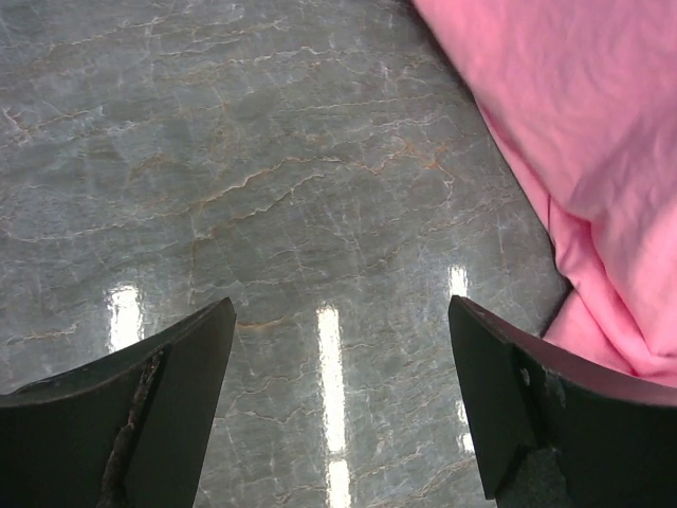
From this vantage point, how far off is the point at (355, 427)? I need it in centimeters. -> That's 29.5 cm.
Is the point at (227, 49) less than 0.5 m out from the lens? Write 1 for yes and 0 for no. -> 1
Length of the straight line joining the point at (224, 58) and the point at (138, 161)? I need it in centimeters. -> Best guess: 9.2 cm.
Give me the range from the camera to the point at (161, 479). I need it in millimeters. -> 91 mm from the camera.
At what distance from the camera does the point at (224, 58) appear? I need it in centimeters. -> Looks like 28.2 cm.
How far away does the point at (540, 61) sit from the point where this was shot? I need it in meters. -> Estimated at 0.308 m.
